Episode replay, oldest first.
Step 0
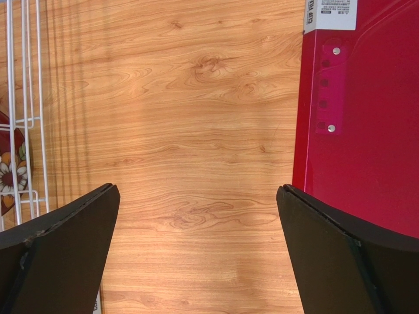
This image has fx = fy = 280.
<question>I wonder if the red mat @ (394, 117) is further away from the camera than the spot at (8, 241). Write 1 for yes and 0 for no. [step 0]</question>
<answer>1</answer>
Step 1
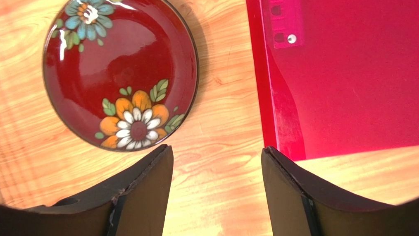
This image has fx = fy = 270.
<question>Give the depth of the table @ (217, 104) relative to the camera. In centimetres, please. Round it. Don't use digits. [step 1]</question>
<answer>Twenty-six centimetres.</answer>
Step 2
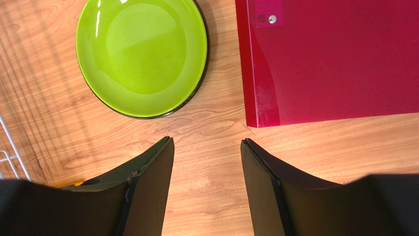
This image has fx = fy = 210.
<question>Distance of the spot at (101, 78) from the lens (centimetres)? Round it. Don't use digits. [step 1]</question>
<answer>Twenty-seven centimetres.</answer>
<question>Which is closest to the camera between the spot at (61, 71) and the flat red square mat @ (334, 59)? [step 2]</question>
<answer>The flat red square mat @ (334, 59).</answer>
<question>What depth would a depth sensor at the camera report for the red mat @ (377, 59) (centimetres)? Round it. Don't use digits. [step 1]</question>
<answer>Twenty-three centimetres.</answer>
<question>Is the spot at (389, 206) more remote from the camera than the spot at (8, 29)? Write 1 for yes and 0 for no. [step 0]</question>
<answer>0</answer>
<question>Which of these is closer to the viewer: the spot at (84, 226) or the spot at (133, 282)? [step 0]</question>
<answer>The spot at (84, 226).</answer>
